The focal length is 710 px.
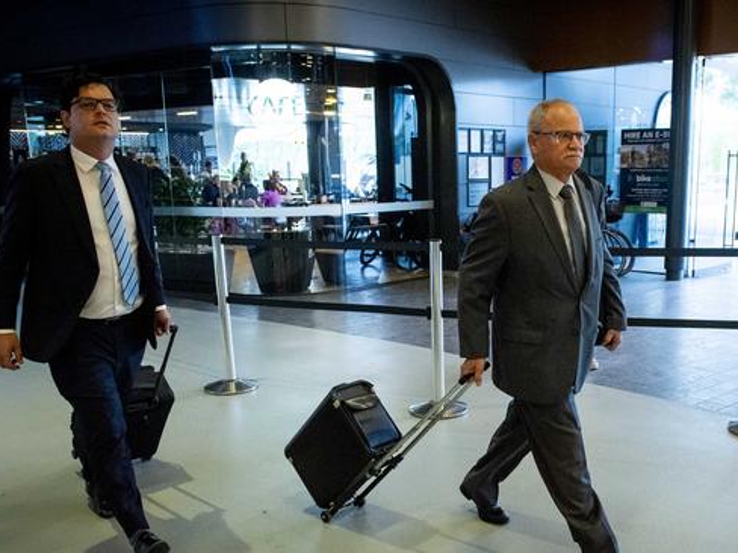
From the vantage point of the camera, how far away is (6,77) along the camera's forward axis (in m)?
10.6

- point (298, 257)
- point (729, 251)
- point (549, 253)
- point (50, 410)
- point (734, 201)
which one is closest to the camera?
point (549, 253)

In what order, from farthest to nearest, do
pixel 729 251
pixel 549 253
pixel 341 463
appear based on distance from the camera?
pixel 729 251
pixel 341 463
pixel 549 253

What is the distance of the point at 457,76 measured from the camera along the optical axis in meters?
9.59

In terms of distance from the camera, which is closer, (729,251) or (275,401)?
(729,251)

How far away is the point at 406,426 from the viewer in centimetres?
401

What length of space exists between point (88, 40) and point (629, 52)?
7100mm

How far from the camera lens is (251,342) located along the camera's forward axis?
6224 mm

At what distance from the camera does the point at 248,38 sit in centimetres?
765

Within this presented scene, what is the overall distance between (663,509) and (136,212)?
2.46 metres

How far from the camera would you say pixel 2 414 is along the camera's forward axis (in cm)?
449

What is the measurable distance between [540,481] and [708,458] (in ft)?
2.88

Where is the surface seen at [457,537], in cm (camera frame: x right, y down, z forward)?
(35, 103, 277)

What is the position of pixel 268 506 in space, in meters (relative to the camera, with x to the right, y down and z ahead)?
(-0.44, 1.02, 3.12)

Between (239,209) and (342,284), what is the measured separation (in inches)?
65.5

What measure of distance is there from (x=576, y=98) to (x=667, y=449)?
8333 mm

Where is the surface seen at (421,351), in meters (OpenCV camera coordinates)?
(0.42, 0.60, 5.68)

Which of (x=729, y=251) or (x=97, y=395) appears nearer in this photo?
(x=97, y=395)

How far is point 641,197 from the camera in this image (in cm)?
965

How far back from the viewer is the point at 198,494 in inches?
129

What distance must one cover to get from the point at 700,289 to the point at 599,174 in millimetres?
2983

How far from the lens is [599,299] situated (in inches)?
96.6

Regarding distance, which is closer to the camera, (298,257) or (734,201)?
(298,257)
